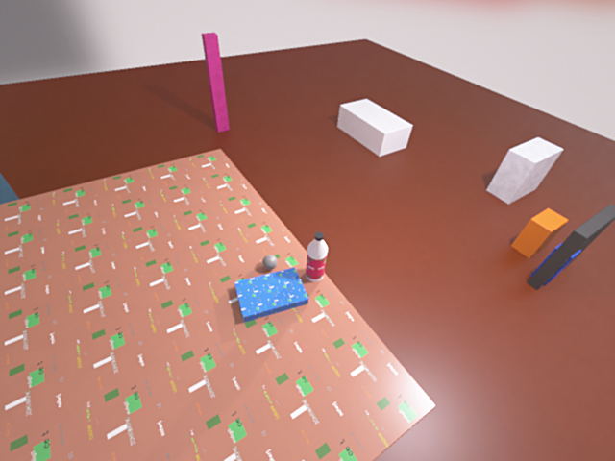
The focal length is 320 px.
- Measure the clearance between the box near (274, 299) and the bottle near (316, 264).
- 3.3 centimeters.
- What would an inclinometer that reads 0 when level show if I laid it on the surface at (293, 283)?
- 0°.
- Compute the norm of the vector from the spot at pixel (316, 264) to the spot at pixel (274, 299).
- 18.7 centimeters.
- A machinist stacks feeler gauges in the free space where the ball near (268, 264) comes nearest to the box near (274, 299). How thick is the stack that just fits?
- 2.6 centimeters.
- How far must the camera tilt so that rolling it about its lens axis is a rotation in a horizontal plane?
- 45°.
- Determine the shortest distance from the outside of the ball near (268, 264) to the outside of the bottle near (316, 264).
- 11.0 centimeters.
